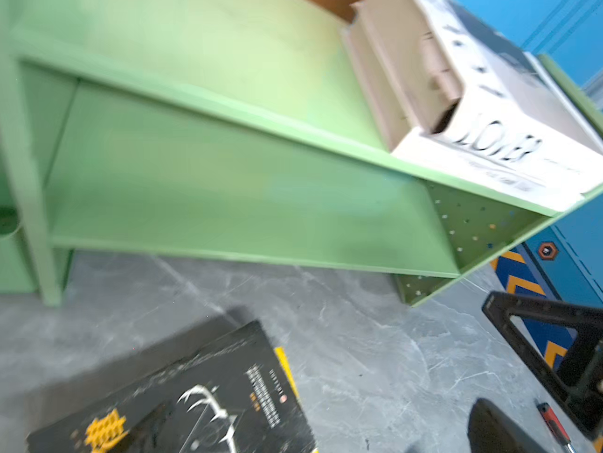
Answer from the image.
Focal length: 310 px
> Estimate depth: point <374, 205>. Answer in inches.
17.8 inches
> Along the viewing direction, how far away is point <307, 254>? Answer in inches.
13.7 inches
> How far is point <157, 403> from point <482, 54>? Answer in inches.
15.9 inches
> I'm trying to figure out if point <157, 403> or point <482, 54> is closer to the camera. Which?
Point <482, 54>
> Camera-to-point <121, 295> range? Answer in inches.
14.5 inches
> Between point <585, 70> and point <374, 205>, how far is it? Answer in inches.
22.0 inches
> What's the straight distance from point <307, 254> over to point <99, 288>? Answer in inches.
9.1 inches
